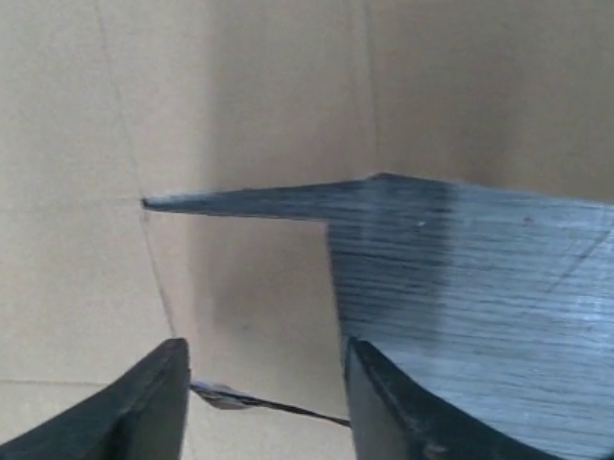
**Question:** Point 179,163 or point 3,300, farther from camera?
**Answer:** Point 3,300.

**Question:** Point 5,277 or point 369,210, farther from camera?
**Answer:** Point 5,277.

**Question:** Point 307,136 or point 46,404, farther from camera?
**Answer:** Point 46,404.

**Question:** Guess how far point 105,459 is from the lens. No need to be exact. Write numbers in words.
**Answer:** Seven centimetres.

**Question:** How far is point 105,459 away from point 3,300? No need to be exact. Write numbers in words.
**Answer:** Thirteen centimetres.

